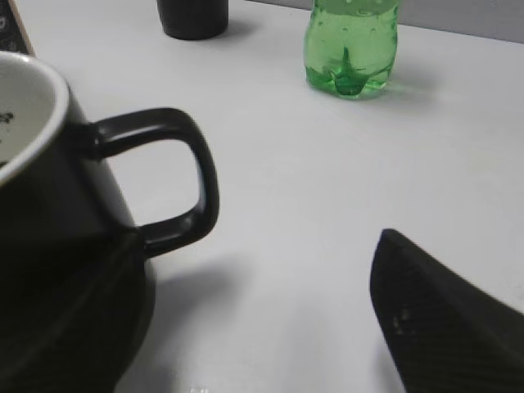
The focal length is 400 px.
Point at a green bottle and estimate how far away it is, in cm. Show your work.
Position in the image: (352, 49)
Edge pixels: (304, 47), (396, 50)
Size in pixels = √((396 − 304)² + (50 − 47)²) = 92 px
Real size ≈ 6.0 cm
Depth = focal length × real size / size in pixels = 400 × 6.0 / 92 = 26.1 cm
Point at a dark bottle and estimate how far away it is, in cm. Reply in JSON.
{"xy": [192, 16], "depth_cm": 33.2}
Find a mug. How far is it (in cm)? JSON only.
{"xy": [57, 271], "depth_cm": 9.7}
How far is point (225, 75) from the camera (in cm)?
29.7
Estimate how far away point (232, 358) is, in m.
0.141
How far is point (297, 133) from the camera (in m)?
0.241
